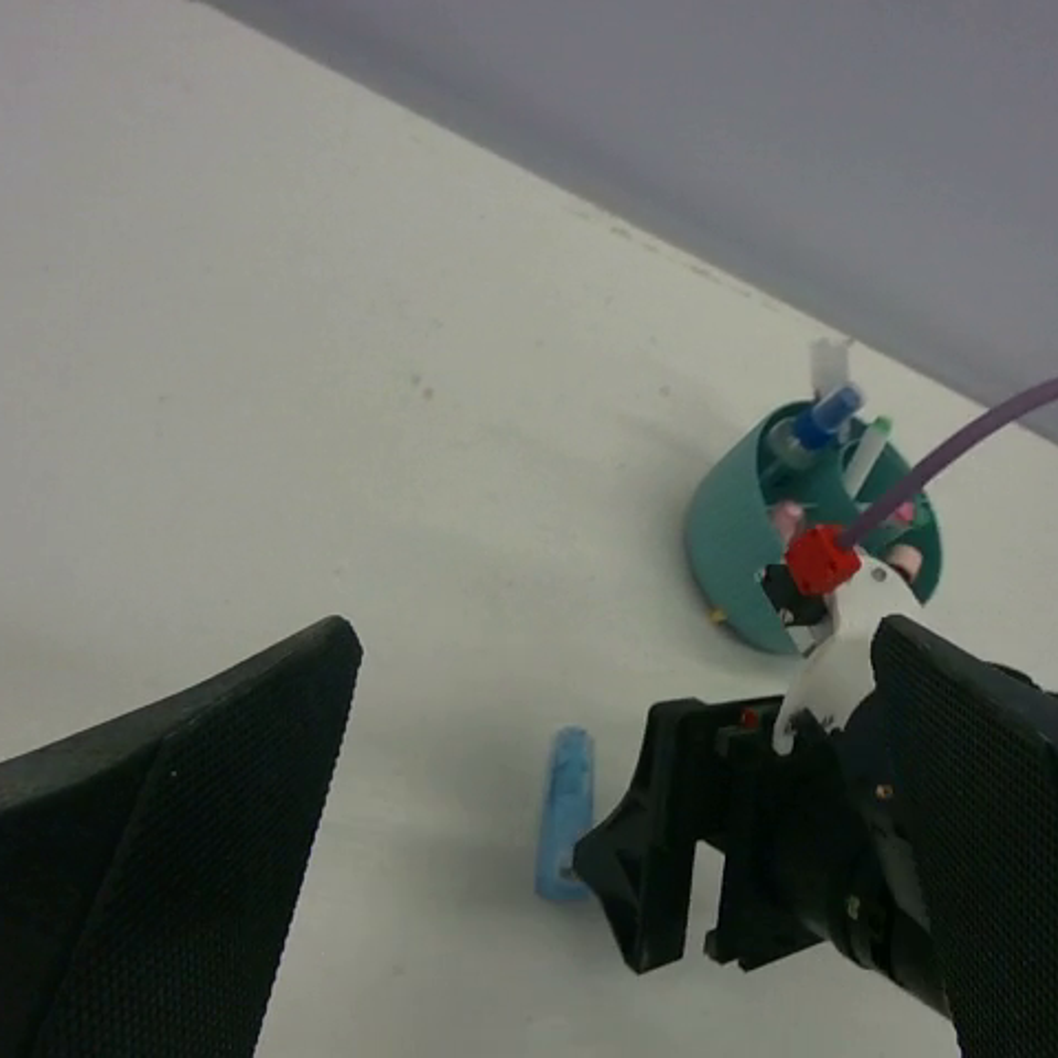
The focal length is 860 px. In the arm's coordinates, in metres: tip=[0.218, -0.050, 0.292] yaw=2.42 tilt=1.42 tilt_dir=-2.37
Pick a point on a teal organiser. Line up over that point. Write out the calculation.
Teal organiser: pixel (732, 541)
Going straight down, the gripper lands at: (313, 912)
Gap right in the image ≈ 0.185 m
Gap up in the image ≈ 0.207 m
Image right, in the arm's axes = (cos(yaw), sin(yaw)) = (cos(2.42), sin(2.42)) = (-0.751, 0.661)
Image up, in the arm's axes = (-sin(yaw), cos(yaw)) = (-0.661, -0.751)
Move = gap right × image right + gap up × image up = 0.185 × (-0.751, 0.661) + 0.207 × (-0.661, -0.751) = (-0.276, -0.033) m
Target = tip + move = (0.218, -0.050) + (-0.276, -0.033) = (-0.058, -0.083) m
Length of the move = √((-0.276)² + (-0.033)²) = 0.278 m
Lined up before moving (within 0.02 m)? 0.278 ≥ 0.02, so no
